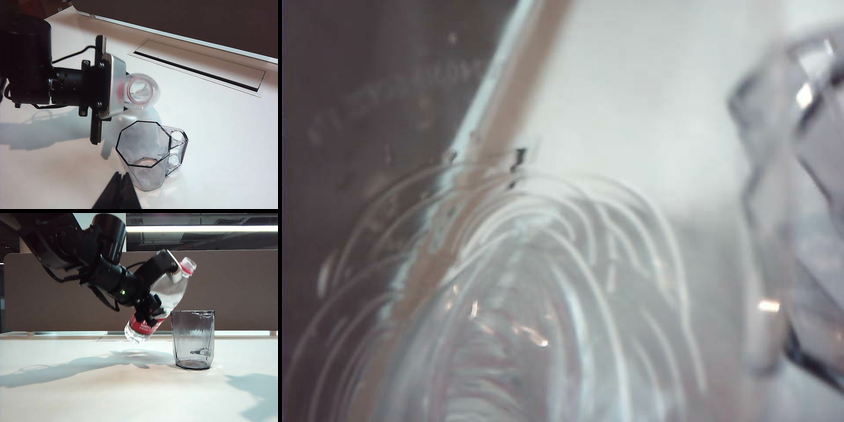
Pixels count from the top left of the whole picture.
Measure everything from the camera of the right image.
Could you work out the distance between the surface at <767, 41> and the surface at <810, 21>? I need it in centimetres.
approximately 2.3 centimetres
please estimate depth for the surface at <764, 24>
I need it in centimetres.
approximately 23.9 centimetres
what depth is the surface at <767, 41> at
I need it in centimetres.
approximately 23.2 centimetres
How far is the surface at <810, 21> from me, looking through this camera? I need it in centimetres.
approximately 21.6 centimetres
